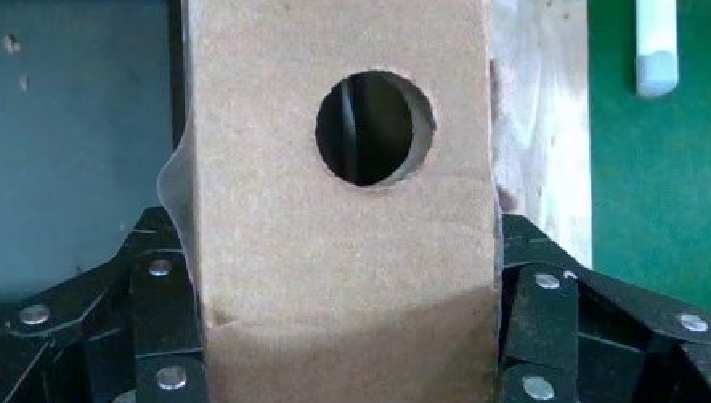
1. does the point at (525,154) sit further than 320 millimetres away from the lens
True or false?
true
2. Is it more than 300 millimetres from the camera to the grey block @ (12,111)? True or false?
true
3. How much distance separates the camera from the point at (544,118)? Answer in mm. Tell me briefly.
From the viewpoint of this photo, the point at (544,118) is 426 millimetres away.
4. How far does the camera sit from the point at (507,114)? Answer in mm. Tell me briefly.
The camera is separated from the point at (507,114) by 418 millimetres.
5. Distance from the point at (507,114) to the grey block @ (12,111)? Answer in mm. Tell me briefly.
From the grey block @ (12,111) to the point at (507,114) it is 284 millimetres.
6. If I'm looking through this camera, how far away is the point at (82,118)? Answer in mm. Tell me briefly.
The point at (82,118) lies at roughly 382 millimetres from the camera.
